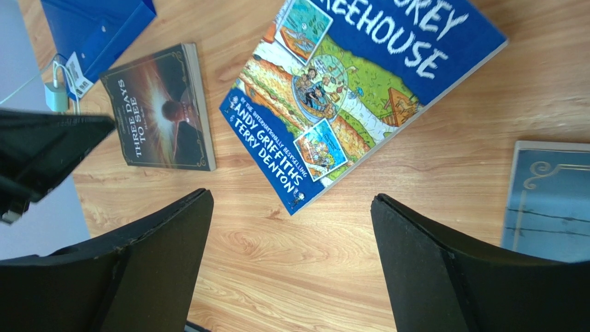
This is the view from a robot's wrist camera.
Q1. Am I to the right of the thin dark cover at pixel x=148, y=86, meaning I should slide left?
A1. yes

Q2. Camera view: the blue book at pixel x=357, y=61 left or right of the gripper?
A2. Right, that's it.

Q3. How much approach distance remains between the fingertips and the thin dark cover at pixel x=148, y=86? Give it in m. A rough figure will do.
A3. Approx. 0.24 metres.

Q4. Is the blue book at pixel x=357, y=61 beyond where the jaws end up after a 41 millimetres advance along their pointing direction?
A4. yes

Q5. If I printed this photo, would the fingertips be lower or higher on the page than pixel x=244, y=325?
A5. In the photo, the fingertips appear higher than pixel x=244, y=325.

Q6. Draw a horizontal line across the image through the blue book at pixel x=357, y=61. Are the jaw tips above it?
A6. No.

